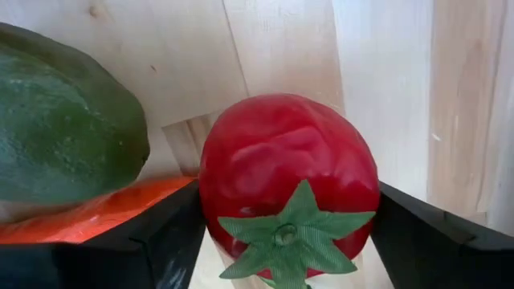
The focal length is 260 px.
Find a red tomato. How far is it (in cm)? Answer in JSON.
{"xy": [289, 181], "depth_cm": 7.4}
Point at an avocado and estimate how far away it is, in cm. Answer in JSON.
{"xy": [68, 132], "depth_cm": 7.6}
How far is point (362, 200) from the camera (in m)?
0.081
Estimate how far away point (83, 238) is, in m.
0.119
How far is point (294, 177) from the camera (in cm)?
7.4
